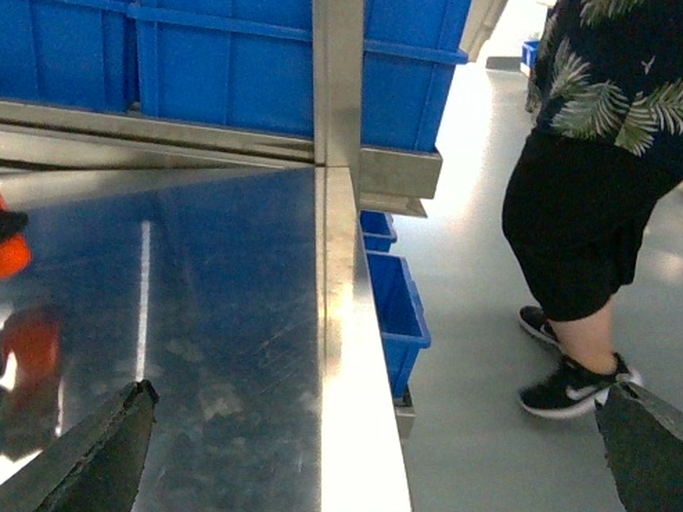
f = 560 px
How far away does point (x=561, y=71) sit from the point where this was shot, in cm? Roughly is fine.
approximately 99 centimetres
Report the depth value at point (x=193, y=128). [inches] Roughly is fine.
approximately 32 inches
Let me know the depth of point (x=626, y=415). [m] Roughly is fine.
approximately 0.09 metres
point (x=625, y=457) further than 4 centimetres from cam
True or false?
true
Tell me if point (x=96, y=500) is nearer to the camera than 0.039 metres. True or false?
false
